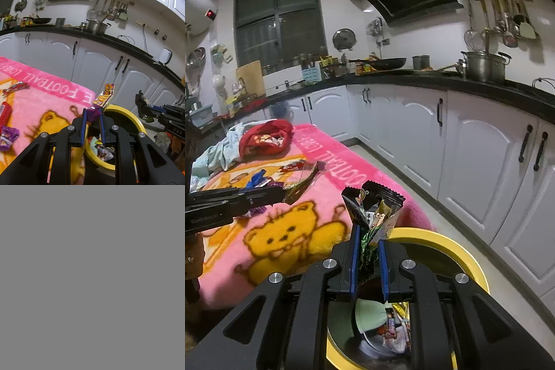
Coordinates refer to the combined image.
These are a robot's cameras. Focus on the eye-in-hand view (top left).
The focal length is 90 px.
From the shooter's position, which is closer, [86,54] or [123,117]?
[123,117]

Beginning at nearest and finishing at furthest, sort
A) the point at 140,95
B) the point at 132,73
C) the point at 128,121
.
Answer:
the point at 140,95, the point at 128,121, the point at 132,73

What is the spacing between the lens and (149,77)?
2.012ft

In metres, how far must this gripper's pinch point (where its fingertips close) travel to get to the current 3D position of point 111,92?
0.049

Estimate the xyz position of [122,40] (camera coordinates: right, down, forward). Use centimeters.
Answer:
(36.5, -63.9, 89.7)

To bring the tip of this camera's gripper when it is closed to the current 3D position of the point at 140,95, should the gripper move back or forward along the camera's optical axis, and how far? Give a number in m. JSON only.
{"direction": "forward", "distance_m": 0.030}

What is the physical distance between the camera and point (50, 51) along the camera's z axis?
0.764 meters

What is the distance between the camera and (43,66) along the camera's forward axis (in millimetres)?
910

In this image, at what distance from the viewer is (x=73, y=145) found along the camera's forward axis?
6.6 centimetres

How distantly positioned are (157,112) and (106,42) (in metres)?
0.603

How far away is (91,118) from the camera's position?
11.4cm

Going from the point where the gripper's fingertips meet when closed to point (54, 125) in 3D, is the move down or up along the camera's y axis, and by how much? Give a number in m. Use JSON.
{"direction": "down", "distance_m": 0.048}

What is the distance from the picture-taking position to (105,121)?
8.8 cm

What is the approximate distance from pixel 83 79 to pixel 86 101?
580 mm

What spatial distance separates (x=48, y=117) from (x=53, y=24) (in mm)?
1400

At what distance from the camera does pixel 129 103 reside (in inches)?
32.26

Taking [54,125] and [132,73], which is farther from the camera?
[132,73]

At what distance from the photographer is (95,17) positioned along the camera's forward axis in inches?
34.05

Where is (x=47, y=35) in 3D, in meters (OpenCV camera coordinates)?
(-0.464, -0.579, 0.672)

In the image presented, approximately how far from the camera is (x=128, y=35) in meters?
0.903

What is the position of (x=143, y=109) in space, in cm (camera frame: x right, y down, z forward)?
(10.8, 3.7, 16.0)

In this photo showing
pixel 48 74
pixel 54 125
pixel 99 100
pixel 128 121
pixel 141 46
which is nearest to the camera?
pixel 99 100

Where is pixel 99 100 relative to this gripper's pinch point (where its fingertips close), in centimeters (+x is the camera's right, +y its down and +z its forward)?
(1.2, -1.9, 0.4)

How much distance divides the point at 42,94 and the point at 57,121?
110 mm

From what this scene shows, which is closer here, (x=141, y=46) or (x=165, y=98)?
(x=165, y=98)

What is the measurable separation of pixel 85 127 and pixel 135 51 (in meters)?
0.651

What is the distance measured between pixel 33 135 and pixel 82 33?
715 millimetres
